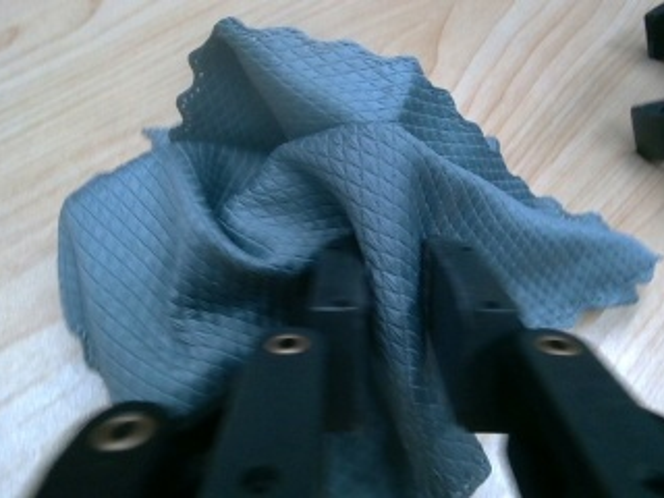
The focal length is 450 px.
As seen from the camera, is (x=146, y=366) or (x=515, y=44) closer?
(x=146, y=366)

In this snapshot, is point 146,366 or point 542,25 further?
point 542,25

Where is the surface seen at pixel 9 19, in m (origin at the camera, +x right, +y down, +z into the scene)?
(-0.124, -0.089, 0.178)

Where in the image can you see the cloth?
[326,196]

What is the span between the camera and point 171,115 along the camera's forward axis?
16.4 centimetres

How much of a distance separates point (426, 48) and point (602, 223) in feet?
0.343

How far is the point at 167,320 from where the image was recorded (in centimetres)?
9.6

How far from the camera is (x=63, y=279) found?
0.341 feet

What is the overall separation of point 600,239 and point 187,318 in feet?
0.364

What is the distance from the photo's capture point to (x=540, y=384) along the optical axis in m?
0.059

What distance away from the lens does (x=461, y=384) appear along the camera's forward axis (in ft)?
0.245

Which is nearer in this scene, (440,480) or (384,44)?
(440,480)

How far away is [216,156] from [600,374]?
9.8cm

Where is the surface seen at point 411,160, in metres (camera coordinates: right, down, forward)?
(0.017, -0.019, 0.094)

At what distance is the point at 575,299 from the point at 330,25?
150 mm

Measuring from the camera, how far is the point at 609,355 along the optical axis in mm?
135

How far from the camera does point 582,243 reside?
120 mm

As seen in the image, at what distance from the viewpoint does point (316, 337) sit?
0.235 ft
